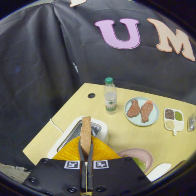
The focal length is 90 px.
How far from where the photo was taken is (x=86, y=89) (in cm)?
70.5

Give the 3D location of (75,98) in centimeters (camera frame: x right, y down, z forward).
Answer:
(-16.5, 0.3, 63.6)

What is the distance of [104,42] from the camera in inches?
19.38

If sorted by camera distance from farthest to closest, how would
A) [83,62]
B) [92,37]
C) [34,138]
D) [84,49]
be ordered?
[83,62]
[84,49]
[92,37]
[34,138]

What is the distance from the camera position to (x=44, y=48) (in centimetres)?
46.8

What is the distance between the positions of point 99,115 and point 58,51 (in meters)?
0.62

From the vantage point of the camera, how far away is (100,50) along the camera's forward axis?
1.810ft

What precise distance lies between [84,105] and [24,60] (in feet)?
1.81

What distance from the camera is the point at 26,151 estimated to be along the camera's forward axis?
27.9cm

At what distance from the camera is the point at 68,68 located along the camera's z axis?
696 mm

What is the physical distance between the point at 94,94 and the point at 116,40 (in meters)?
0.47

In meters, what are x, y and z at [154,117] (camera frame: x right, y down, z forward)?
(0.310, 0.115, 0.404)

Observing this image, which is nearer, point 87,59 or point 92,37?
point 92,37

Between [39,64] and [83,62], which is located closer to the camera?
[39,64]

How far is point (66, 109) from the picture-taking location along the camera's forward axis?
549mm

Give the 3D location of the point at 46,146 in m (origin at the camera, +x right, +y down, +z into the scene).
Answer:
(-0.252, 0.283, 0.332)

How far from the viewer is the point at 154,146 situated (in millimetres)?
284

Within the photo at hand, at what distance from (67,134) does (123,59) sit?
0.59 metres

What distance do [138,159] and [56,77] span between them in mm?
807

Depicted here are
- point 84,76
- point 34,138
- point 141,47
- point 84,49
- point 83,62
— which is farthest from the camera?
point 84,76

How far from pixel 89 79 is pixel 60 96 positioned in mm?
314

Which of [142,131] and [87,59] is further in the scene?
[87,59]

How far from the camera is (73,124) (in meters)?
0.27
